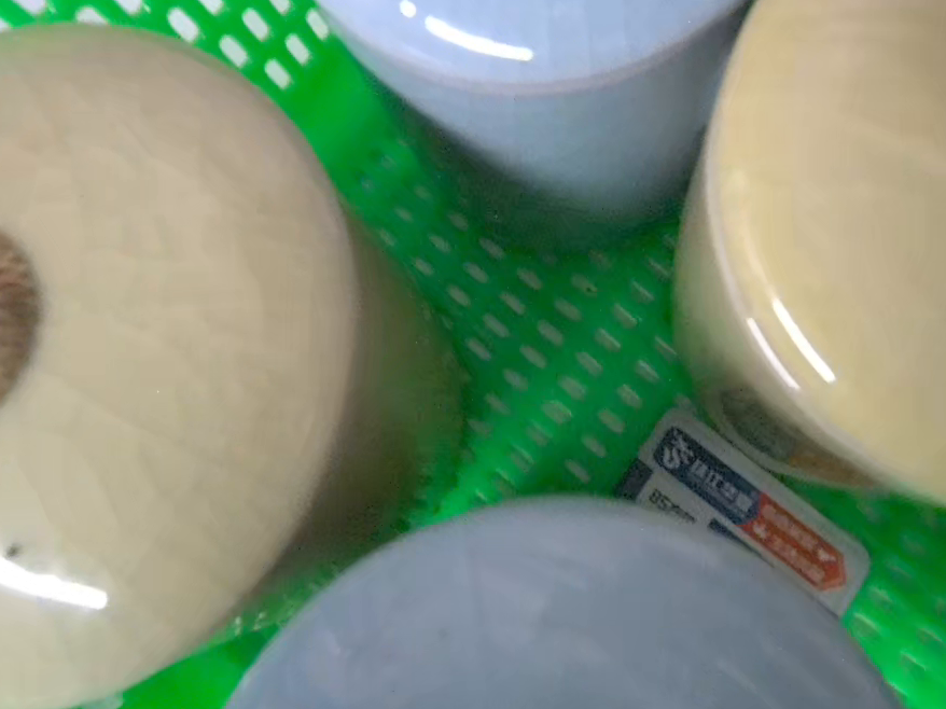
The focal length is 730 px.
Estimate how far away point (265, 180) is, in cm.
8.9
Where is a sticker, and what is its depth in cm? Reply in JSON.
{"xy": [694, 481], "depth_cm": 16.7}
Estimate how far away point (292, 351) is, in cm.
8.4
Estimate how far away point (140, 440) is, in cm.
7.8
